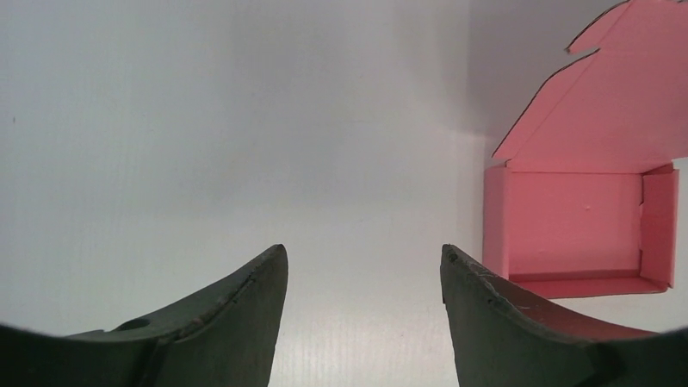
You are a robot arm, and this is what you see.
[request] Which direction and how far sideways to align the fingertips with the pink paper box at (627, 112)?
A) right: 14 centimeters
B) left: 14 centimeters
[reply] A
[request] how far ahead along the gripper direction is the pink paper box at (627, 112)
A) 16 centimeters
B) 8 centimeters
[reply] B
